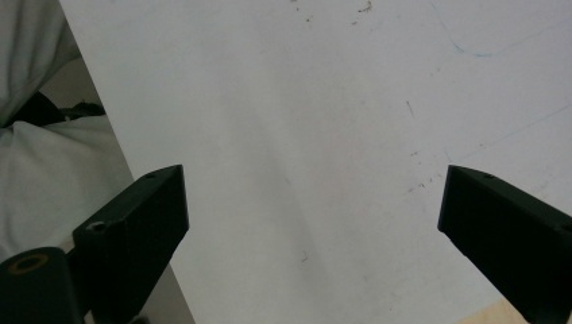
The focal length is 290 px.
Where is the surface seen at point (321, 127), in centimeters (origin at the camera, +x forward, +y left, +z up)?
(24.9, -3.1, 2.9)

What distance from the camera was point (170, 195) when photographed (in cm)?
8.6

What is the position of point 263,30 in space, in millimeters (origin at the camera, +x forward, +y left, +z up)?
(252, 19, 113)

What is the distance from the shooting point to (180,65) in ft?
0.805

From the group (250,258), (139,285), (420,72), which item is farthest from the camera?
(420,72)

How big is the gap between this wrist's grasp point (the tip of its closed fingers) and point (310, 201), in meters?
0.135

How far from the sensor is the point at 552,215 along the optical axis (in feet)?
0.218

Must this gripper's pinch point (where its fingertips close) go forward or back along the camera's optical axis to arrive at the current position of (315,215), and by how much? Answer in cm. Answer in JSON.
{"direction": "forward", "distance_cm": 13.1}

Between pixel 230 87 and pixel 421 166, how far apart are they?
0.581 feet

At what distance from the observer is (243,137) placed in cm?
24.4

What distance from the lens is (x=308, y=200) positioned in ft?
0.800

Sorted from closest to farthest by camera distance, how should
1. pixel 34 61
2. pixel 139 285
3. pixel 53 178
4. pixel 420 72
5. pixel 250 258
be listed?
pixel 139 285, pixel 250 258, pixel 420 72, pixel 53 178, pixel 34 61

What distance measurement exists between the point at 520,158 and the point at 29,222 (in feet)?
1.714

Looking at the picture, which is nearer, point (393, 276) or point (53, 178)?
point (393, 276)

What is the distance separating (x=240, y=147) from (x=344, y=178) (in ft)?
0.297

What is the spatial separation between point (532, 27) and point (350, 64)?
0.176 m

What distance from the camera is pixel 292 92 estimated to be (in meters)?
0.250

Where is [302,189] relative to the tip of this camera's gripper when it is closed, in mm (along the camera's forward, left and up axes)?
(132, -6, -17)

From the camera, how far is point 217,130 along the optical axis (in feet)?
0.799

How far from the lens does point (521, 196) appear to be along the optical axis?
2.91 inches

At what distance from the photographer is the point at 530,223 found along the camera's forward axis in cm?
6.7

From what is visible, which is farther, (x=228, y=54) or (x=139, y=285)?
(x=228, y=54)

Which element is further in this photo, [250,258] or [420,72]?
[420,72]

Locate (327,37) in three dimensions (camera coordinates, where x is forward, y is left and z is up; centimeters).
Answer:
(25.5, -3.6, 10.9)

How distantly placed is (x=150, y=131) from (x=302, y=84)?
133mm

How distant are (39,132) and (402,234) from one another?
0.440 meters

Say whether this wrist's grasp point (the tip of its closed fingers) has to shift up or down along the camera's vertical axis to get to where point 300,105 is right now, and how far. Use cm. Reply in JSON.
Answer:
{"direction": "up", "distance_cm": 5.4}
